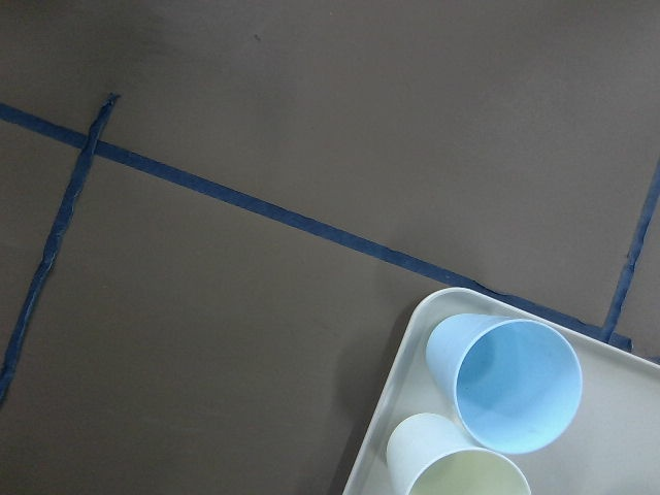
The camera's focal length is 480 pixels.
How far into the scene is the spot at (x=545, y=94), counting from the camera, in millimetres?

approx. 353 millimetres

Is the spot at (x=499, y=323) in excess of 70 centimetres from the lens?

no

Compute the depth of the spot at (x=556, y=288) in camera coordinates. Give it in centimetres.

approx. 35.9 centimetres

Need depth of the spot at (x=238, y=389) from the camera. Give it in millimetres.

approx. 336 millimetres

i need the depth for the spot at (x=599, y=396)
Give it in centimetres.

approx. 36.2 centimetres

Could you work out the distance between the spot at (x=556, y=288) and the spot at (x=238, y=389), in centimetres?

approx. 24.4 centimetres

